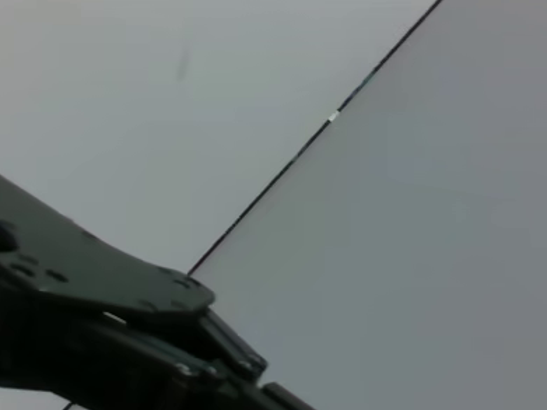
Looking from the camera, how much further away is pixel (x=260, y=220) than pixel (x=76, y=2)?
a: 0.594 metres
b: 0.155 metres
c: 0.243 metres
d: 0.380 metres
b
Does pixel (x=407, y=343) lie farther from the camera than pixel (x=363, y=185)?
a: No
b: Yes
a
Quick one: pixel (x=448, y=52) nearer the lens than pixel (x=542, y=367)?
a: No
b: Yes
a
I want to know how far pixel (x=302, y=311) is from the camera.
a: 0.800 metres
b: 0.378 metres
c: 0.550 metres
a
Compute the norm of the vector from pixel (x=260, y=220) to pixel (x=76, y=2).
a: 0.298 metres
b: 0.482 metres
a
